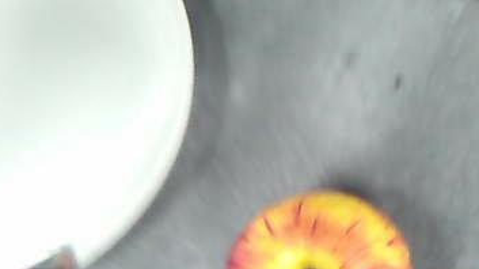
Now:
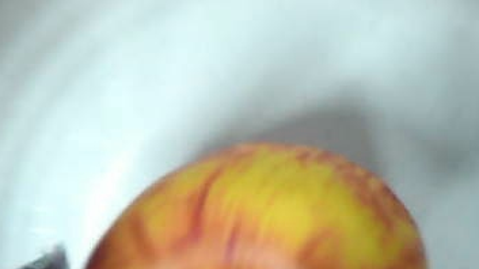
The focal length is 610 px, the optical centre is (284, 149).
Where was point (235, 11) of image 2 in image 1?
out of view
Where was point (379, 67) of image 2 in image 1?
out of view
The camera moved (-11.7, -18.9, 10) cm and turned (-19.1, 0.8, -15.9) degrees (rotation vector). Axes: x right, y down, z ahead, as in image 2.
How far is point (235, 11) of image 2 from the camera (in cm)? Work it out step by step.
Match in image 1: out of view, so can't triangulate
Depth ≈ 15.5 cm
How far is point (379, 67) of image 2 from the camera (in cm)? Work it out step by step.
Match in image 1: out of view, so can't triangulate
Depth ≈ 15.5 cm
